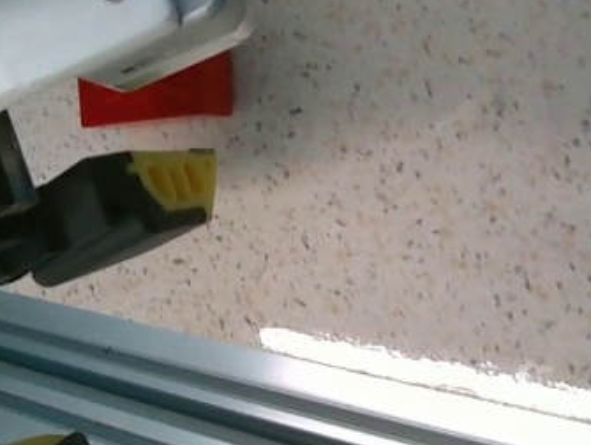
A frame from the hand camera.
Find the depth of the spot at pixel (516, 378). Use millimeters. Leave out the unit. 232
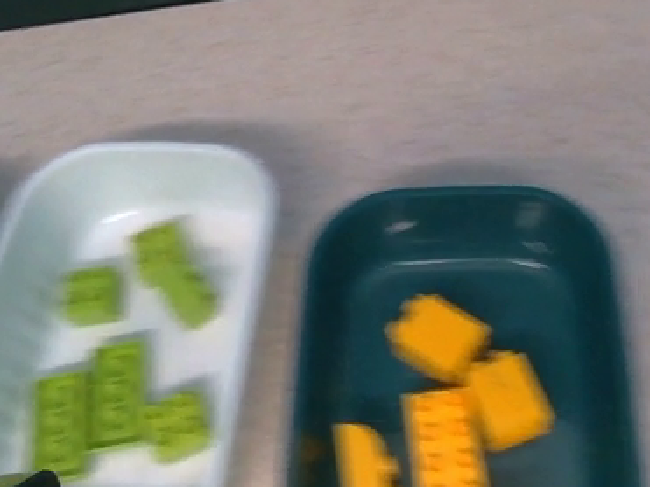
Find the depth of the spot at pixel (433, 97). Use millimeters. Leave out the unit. 495
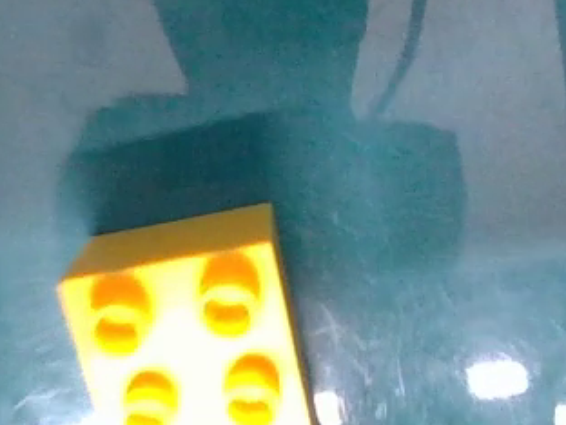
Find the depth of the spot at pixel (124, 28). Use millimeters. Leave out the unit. 108
